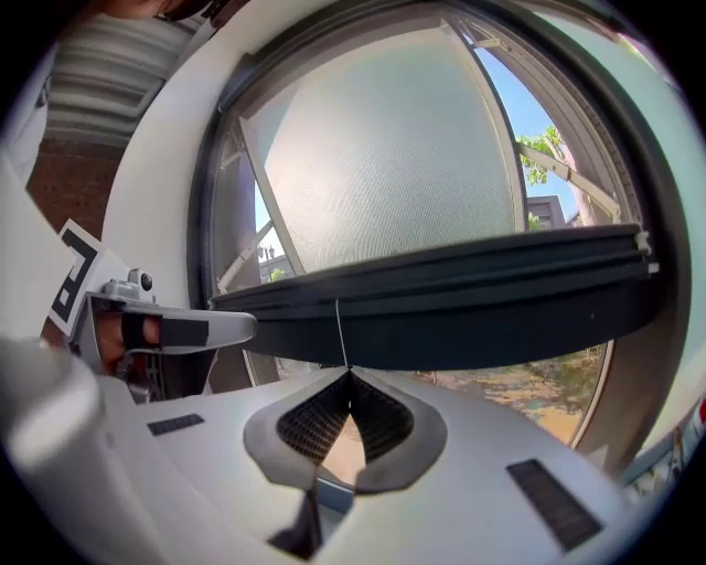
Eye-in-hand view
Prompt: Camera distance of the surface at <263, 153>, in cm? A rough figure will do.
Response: The depth is 50 centimetres.

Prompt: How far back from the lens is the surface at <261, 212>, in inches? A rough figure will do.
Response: The depth is 23 inches.

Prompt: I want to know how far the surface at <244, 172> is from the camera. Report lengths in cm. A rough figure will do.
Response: 50 centimetres from the camera.

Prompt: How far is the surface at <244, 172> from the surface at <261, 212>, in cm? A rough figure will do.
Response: Best guess: 17 centimetres.

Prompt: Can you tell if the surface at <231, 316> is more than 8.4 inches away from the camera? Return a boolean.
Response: False

